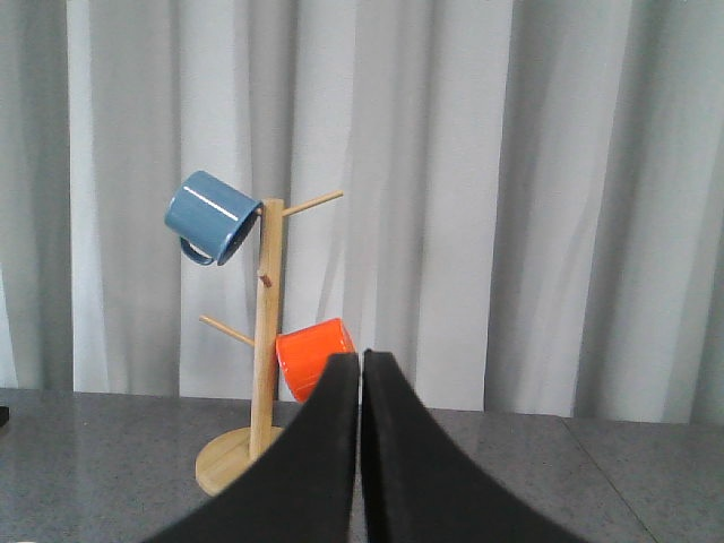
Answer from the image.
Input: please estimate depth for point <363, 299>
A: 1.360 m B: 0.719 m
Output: B
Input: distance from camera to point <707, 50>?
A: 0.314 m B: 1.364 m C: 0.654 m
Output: C
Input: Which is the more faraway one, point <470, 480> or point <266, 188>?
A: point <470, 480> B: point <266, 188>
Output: B
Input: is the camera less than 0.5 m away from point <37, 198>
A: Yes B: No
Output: B
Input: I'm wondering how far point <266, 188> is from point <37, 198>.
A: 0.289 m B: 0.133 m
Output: A
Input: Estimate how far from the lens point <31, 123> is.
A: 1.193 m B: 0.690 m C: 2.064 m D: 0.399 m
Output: B
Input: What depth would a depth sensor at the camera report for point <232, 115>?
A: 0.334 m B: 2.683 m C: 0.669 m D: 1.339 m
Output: C
